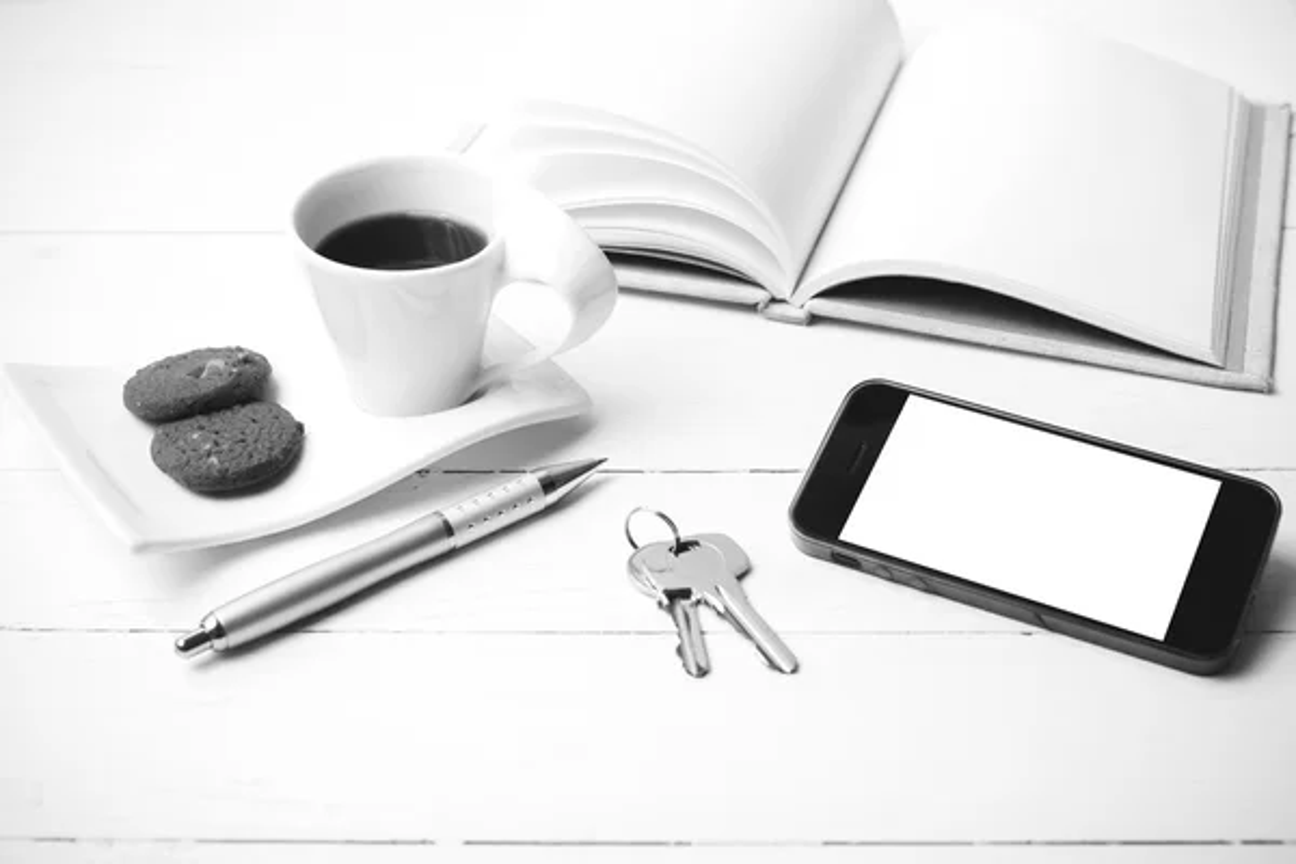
Would a 0.14m slot accommodate the white coffee cup near (443, 301) widthwise?
(a) No
(b) Yes
(b) Yes
Can I get the width of the notebook page near (1048, 182)?
(a) 0.05m
(b) 0.12m
(c) 0.08m
(b) 0.12m
What would a ruler say the smartphone near (1040, 523) is, lengthwise?
(a) 0.13m
(b) 0.03m
(c) 0.06m
(a) 0.13m
Can you estimate how far the chocolate cookie near (230, 448) is from the white coffee cup near (443, 301)?
(a) 0.07m
(b) 0.31m
(c) 0.15m
(a) 0.07m
What gripper opening do I need for the silver pen near (383, 560)? I need it in metres.
0.01m
How wide must the gripper open to fit around the smartphone near (1040, 523)?
(a) 0.03m
(b) 0.05m
(b) 0.05m
Measure the straight-line distance from the silver pen near (383, 560) to the notebook page near (1048, 182).
(a) 0.40m
(b) 0.26m
(b) 0.26m
